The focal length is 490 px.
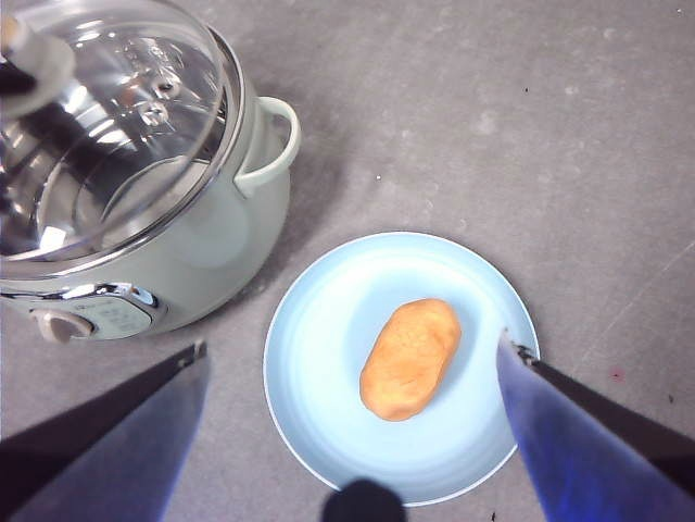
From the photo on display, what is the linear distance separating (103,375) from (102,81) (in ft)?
0.811

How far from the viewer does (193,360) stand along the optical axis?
0.116 metres

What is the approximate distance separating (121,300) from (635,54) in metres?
0.503

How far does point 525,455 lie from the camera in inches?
4.24

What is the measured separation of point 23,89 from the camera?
305 millimetres

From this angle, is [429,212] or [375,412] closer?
[375,412]

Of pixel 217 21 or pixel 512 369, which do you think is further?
pixel 217 21

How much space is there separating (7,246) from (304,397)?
0.242m

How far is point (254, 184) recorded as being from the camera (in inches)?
12.99

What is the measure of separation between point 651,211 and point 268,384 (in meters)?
0.336

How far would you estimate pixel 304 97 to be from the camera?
0.511m

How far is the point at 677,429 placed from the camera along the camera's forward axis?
334 mm

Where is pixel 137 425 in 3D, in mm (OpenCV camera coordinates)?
(-38, 29, 86)

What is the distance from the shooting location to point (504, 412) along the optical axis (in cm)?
11.5

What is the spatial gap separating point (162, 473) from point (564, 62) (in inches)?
20.23

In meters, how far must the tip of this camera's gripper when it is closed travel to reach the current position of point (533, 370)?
0.046

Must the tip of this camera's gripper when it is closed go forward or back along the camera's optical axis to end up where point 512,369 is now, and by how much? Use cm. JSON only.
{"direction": "back", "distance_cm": 2.2}

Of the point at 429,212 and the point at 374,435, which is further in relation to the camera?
the point at 429,212

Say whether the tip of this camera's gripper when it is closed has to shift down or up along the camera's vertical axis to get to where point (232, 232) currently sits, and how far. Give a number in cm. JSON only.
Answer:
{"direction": "up", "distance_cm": 4.5}

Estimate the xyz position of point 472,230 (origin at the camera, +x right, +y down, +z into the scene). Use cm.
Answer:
(10.0, -2.5, 41.9)

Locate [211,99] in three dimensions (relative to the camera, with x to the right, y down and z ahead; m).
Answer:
(-0.121, -0.133, 0.409)

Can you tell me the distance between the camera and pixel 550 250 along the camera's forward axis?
40.1cm

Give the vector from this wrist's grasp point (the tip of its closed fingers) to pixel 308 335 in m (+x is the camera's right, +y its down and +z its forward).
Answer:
(-0.038, 0.035, 0.256)

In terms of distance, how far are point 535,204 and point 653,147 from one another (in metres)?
0.117

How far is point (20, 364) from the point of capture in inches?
16.44

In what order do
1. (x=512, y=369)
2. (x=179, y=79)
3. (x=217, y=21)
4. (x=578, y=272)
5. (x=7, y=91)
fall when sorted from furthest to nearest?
(x=217, y=21)
(x=179, y=79)
(x=578, y=272)
(x=7, y=91)
(x=512, y=369)

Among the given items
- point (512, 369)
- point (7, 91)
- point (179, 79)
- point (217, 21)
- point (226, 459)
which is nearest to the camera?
point (512, 369)
